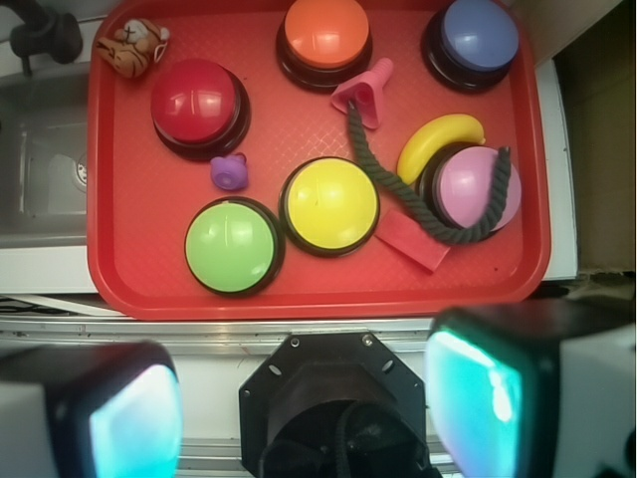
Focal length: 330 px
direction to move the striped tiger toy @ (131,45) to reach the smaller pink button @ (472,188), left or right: right
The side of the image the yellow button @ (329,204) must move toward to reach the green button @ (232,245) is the left.
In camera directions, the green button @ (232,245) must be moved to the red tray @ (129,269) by 0.10 metres to the left, 0.02 metres down and 0.03 metres forward.
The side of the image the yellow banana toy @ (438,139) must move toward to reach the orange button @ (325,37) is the left.
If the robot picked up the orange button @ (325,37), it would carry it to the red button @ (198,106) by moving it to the left in the frame.
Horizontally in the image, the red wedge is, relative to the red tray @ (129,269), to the right.
